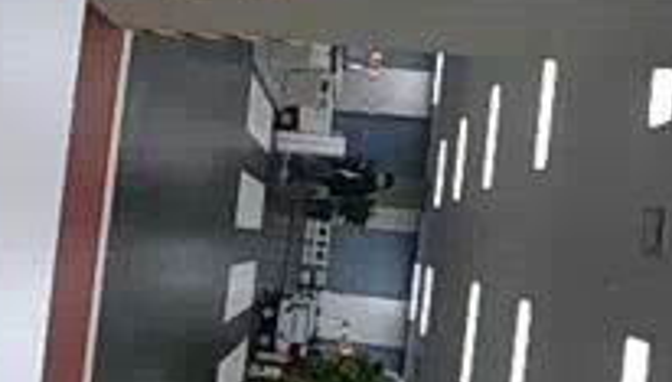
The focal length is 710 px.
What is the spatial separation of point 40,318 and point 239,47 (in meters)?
5.65

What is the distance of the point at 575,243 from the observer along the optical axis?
5.45 meters

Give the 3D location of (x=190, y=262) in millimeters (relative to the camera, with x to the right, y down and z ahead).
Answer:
(-1057, 518, 5010)

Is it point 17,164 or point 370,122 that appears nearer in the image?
point 17,164

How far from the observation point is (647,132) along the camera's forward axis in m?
4.38

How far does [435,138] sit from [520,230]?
3.64 m

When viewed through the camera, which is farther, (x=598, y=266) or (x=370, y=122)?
(x=370, y=122)

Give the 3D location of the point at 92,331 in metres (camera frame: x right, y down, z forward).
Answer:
(-1.097, 0.633, 3.057)

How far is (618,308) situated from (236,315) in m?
3.98

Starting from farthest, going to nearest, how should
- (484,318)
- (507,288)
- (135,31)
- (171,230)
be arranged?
(484,318) → (507,288) → (171,230) → (135,31)

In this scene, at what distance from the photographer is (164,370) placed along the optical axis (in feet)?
14.68

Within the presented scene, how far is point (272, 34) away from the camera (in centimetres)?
285.6

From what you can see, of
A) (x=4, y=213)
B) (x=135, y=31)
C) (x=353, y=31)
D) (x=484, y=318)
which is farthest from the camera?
(x=484, y=318)

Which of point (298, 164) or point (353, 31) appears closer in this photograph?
point (353, 31)

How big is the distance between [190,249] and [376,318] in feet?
20.71

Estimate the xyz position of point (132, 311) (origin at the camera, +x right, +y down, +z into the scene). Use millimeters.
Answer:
(-1084, 640, 3627)

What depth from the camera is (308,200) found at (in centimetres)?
1103.8

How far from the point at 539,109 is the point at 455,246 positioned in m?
3.53

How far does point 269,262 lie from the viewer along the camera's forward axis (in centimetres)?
973.3

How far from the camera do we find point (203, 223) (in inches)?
209.41

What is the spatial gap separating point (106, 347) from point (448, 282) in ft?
24.51

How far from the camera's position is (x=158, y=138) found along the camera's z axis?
385.7 cm

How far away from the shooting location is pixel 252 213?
7.69 meters
